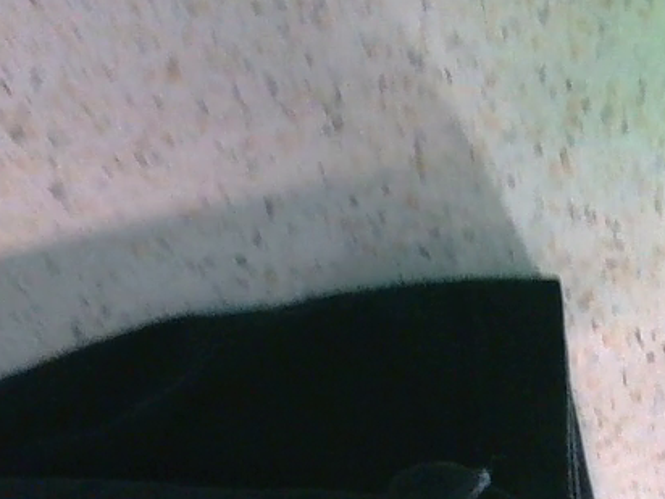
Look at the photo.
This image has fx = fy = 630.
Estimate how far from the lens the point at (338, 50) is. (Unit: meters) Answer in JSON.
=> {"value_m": 0.166}
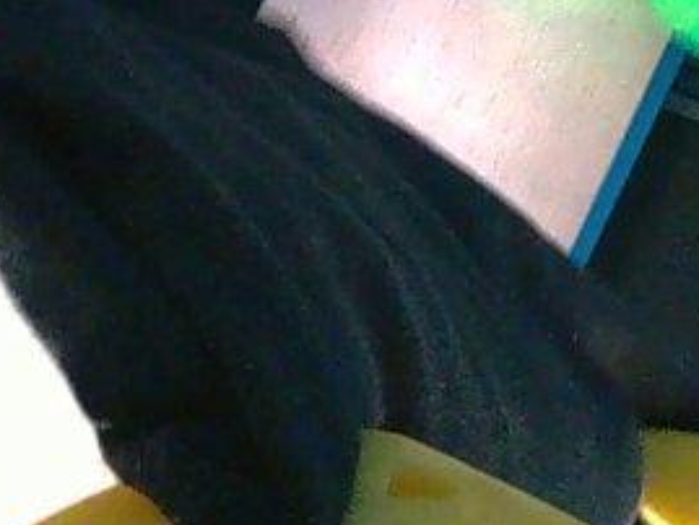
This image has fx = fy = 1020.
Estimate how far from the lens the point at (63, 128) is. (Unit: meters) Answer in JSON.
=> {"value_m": 0.110}
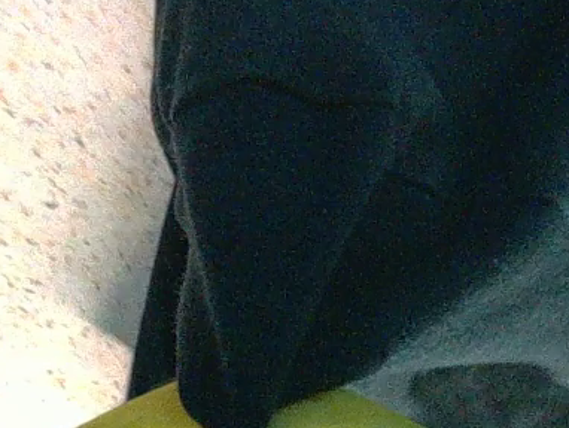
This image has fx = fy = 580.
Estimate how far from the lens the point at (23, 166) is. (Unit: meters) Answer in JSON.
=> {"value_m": 0.208}
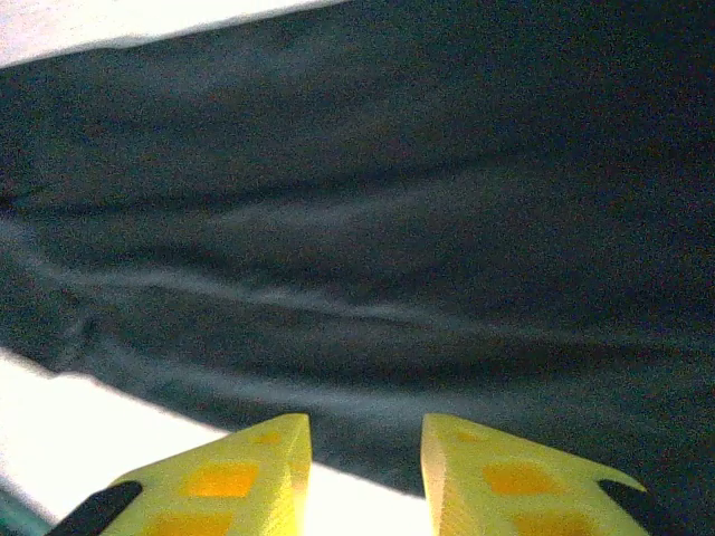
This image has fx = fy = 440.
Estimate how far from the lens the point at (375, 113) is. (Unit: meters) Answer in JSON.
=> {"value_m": 0.192}
